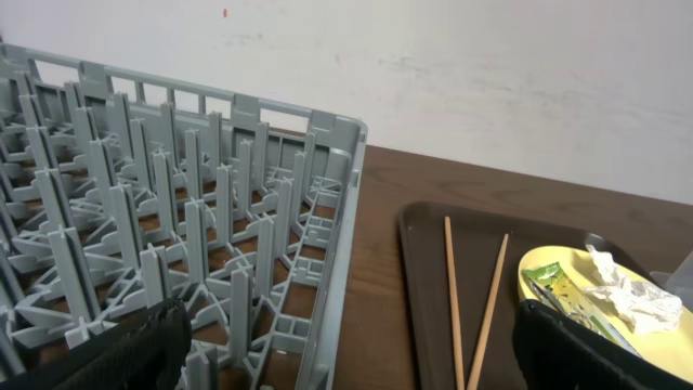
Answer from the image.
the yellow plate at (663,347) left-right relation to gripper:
right
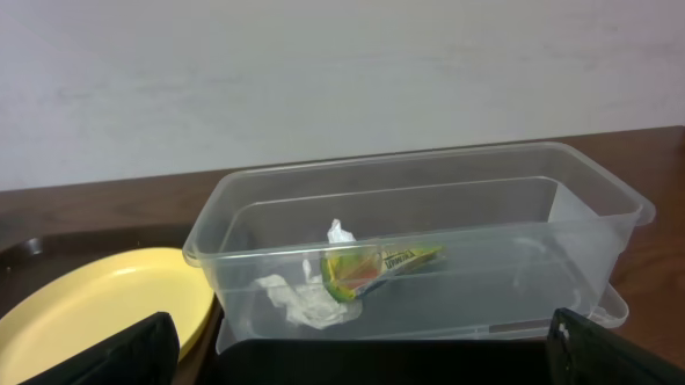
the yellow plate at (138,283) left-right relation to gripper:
left
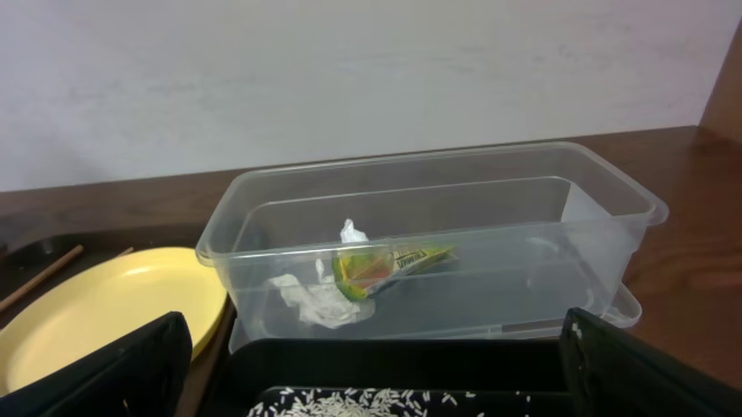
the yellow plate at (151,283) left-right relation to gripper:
left
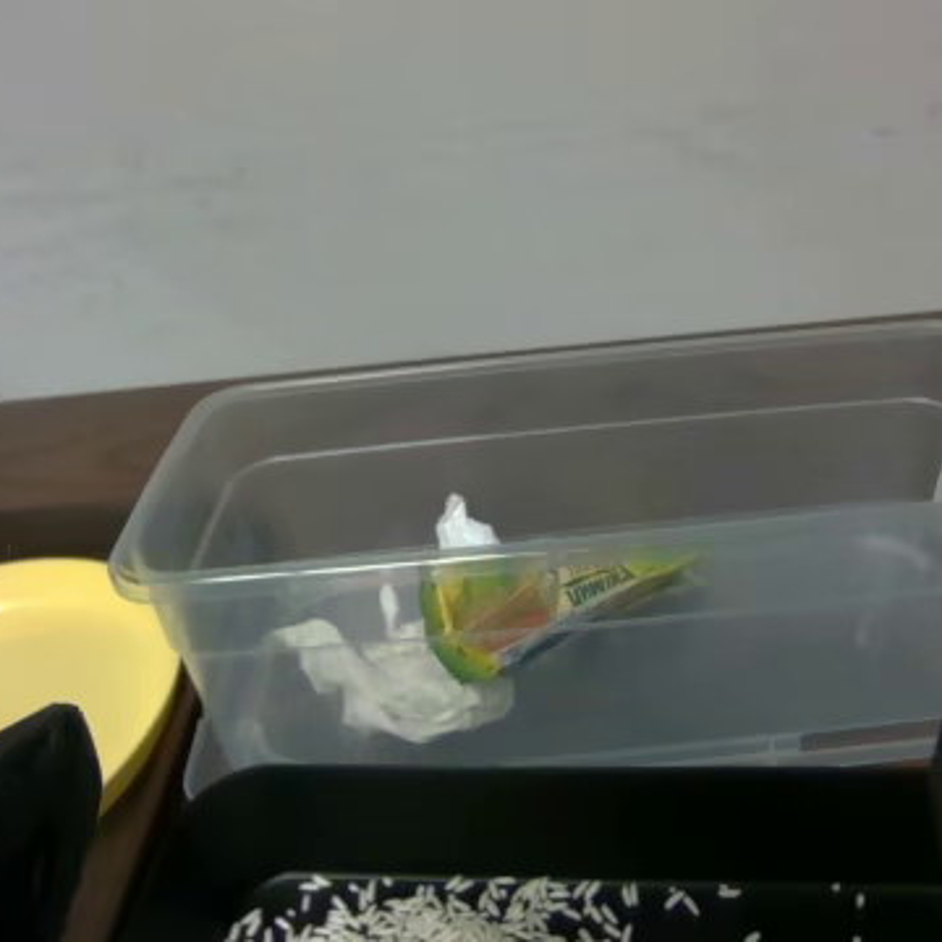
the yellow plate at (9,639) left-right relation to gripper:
left
